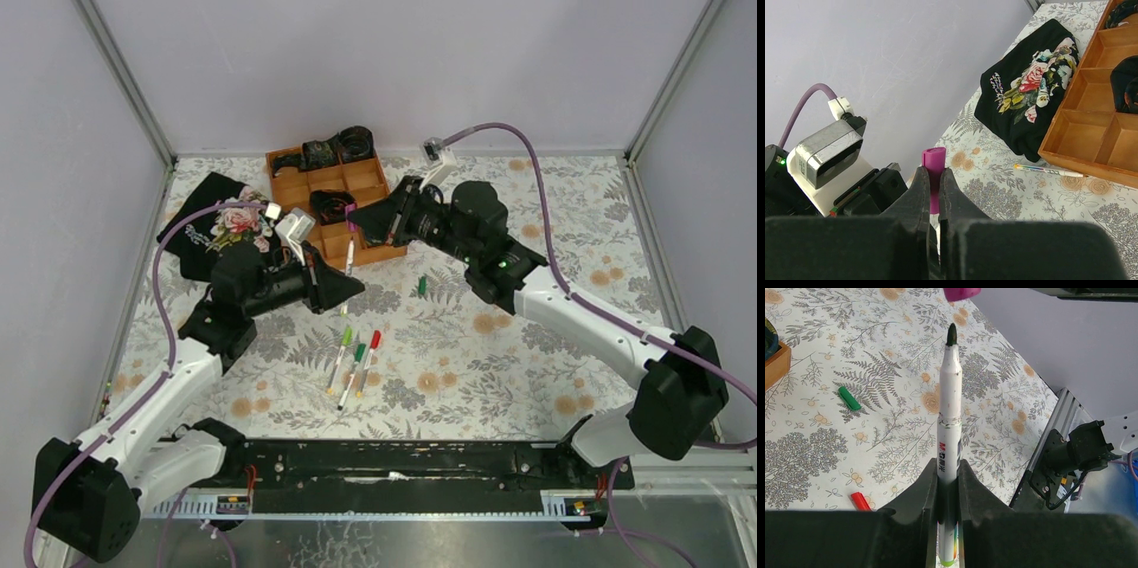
Measured in 3D, the distance from the spot at pixel <891, 183> to the magenta cap at <934, 160> is 9.2 centimeters.
In the depth comparison of the magenta cap at <934, 160> and the spot at pixel <1117, 196>, the closer one is the magenta cap at <934, 160>.
The spot at pixel <888, 83> is at a depth of 65.1 centimeters.
The camera sees the spot at pixel <809, 186> at a depth of 18.5 centimeters.
